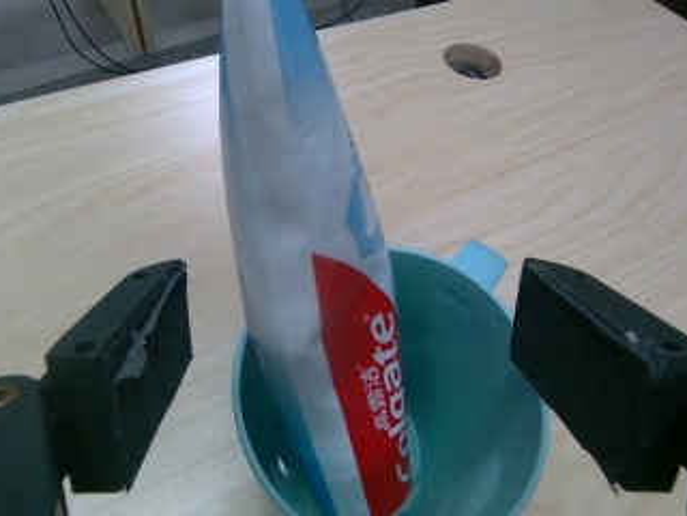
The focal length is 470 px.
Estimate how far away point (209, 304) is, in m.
0.247
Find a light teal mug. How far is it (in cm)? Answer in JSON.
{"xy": [475, 407], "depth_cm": 15.7}
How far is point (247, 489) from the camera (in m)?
0.200
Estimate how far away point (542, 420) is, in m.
0.122
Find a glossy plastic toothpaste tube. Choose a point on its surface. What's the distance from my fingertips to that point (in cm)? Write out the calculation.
Where the fingertips would meet: pixel (346, 289), depth ~ 11.4 cm
Glossy plastic toothpaste tube: pixel (314, 271), depth ~ 11.3 cm
Forward = object depth - fingertip depth = 11.3 - 11.4 = -0.1 cm
Right of the fingertips ~ -0.8 cm
Down from the fingertips ~ -0.4 cm
Total distance = sqrt(forward**2 + right**2 + down**2) = sqrt((-0.1)**2 + (-0.8)**2 + (-0.4)**2) = 0.9 cm
